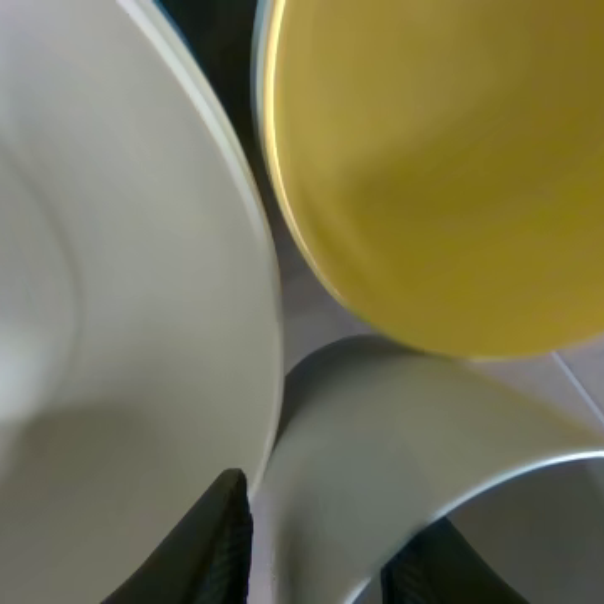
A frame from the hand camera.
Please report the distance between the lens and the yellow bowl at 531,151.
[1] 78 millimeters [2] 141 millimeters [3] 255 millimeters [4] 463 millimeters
2

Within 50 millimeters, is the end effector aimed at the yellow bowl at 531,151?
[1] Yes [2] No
2

